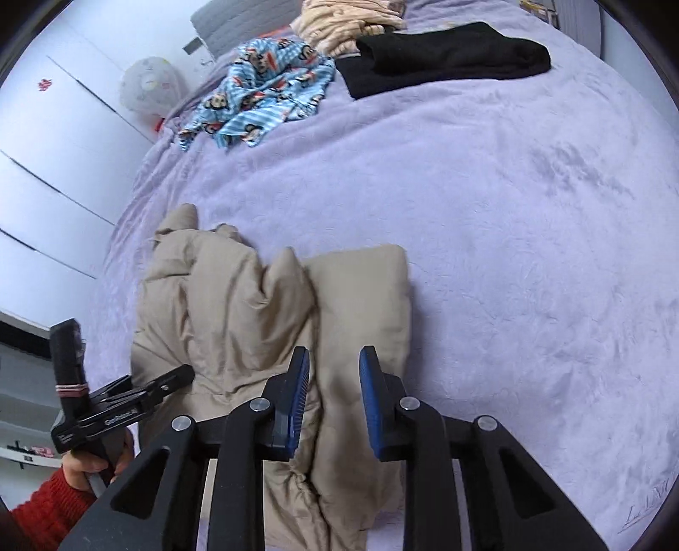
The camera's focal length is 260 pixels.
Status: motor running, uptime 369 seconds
### How far off is the bed at 509,211 from whoever took this picture?
24.0 cm.

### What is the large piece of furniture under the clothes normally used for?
Sleeping or resting

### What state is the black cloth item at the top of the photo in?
It is folded and lying flat.

### Need depth of the point at 481,351 from the camera.
21.5 cm.

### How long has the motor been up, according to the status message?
369 seconds

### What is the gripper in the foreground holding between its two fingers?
Nothing gripped between them

